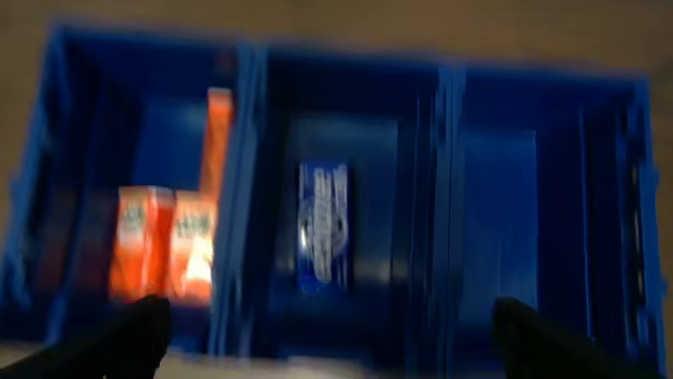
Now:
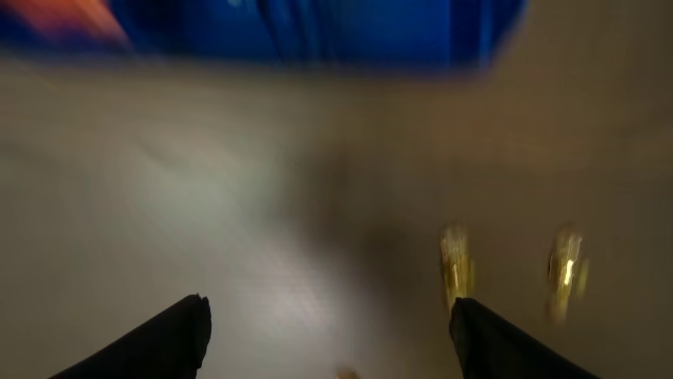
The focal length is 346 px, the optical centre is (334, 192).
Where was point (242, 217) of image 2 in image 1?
out of view
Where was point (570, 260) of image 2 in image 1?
out of view
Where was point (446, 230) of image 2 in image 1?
out of view
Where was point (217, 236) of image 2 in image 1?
out of view
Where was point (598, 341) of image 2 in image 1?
out of view
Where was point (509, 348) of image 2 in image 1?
on the gripper
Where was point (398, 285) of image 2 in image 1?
out of view
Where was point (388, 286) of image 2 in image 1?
out of view
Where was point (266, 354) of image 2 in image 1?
out of view
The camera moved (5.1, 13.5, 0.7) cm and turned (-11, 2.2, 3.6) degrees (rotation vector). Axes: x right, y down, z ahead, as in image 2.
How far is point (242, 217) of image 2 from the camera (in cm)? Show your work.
In image 1: out of view, so can't triangulate
Estimated depth ≈ 24.2 cm
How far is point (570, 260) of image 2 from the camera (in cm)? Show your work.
In image 1: out of view, so can't triangulate
Estimated depth ≈ 26.2 cm
